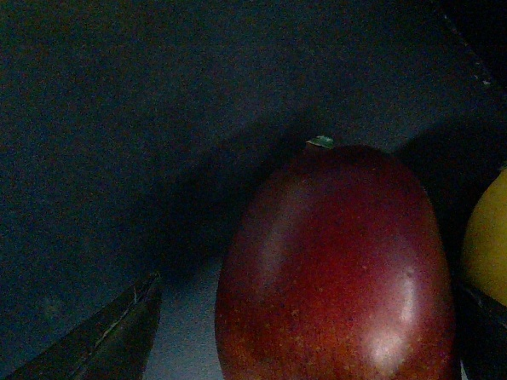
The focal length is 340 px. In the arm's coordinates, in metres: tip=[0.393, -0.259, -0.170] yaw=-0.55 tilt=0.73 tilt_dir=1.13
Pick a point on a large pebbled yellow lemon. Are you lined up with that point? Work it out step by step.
Large pebbled yellow lemon: at (504, 238)
Going straight down, the gripper lands at: (299, 284)
Gap right in the image: about 0.054 m
Gap up in the image: about 0.013 m
Image right, in the arm's axes = (cos(yaw), sin(yaw)) = (cos(-0.55), sin(-0.55)) = (0.853, -0.523)
Image up, in the arm's axes = (-sin(yaw), cos(yaw)) = (0.523, 0.853)
Move = gap right * image right + gap up * image up = 0.054 * (0.853, -0.523) + 0.013 * (0.523, 0.853) = (0.053, -0.017) m
Target = tip + move = (0.393, -0.259) + (0.053, -0.017) = (0.446, -0.276) m
Distance to move = sqrt(0.053^2 + (-0.017)^2) = 0.056 m
Lined up (within 0.02 m)? 0.056 >= 0.02, so no
